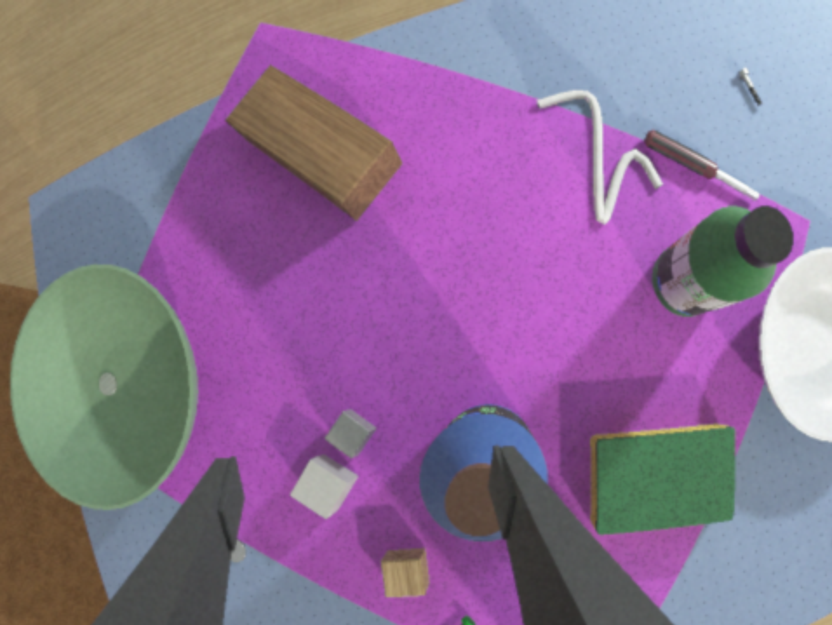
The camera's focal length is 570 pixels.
How should the jaws travel relative to themselves to get to the cube at 324,486 in centimeters? No need to be exact. Say it as you would aloud.
two centimetres left, then eighteen centimetres down, then eighteen centimetres forward
Could you estimate how far the bottle at 723,260 is from the fingertips of the gripper in centimeters? No need to be exact. Say it as you would aloud.
twenty-three centimetres
Is the block at 404,573 positioned less than 38 centimetres from the arm's fingertips?
yes
